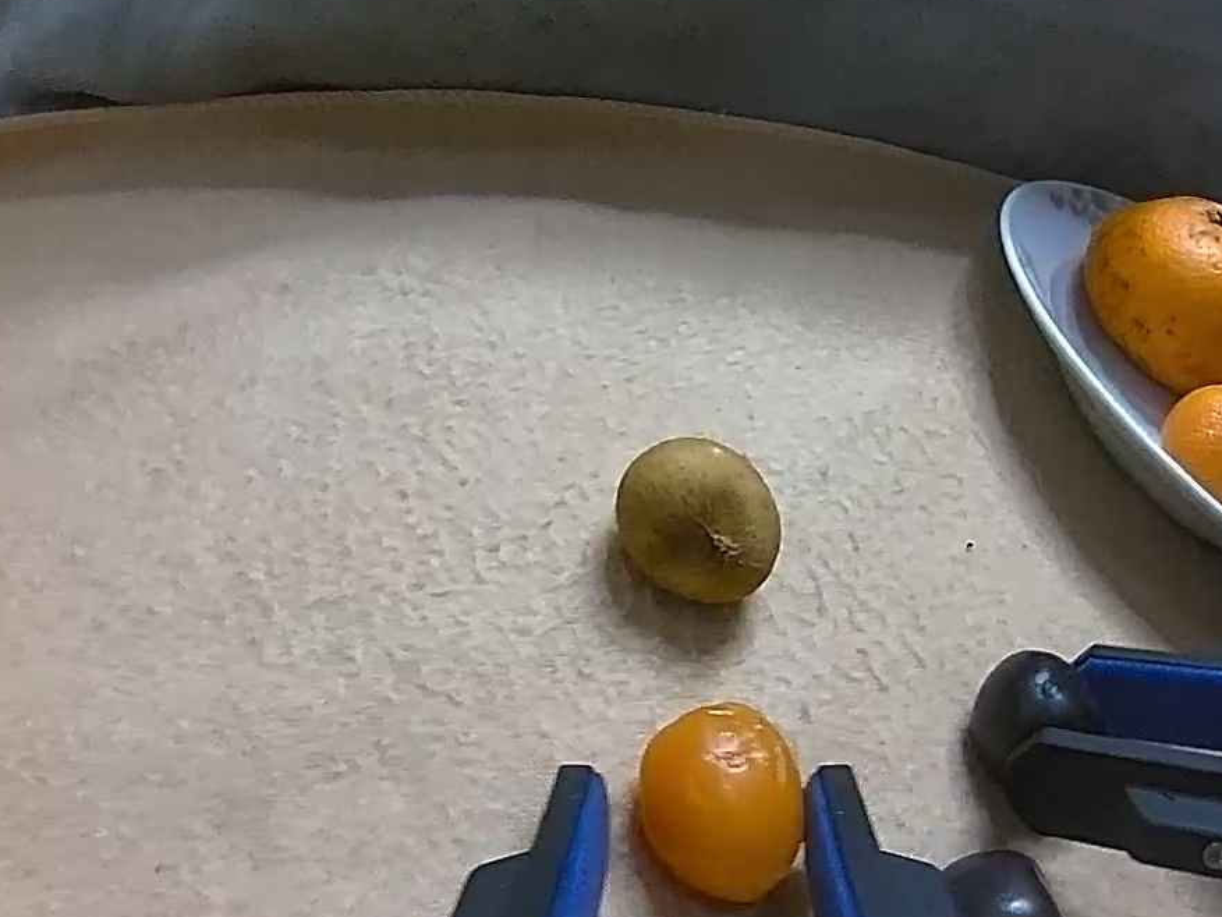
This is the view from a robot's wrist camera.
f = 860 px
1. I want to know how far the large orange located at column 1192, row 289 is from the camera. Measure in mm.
204 mm
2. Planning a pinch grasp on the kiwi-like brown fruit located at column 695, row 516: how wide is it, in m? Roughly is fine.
0.03 m
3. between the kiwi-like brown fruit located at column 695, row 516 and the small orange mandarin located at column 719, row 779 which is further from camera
the kiwi-like brown fruit
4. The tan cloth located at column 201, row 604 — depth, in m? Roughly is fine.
0.12 m
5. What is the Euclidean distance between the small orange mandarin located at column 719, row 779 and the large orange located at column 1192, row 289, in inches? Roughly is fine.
8 in
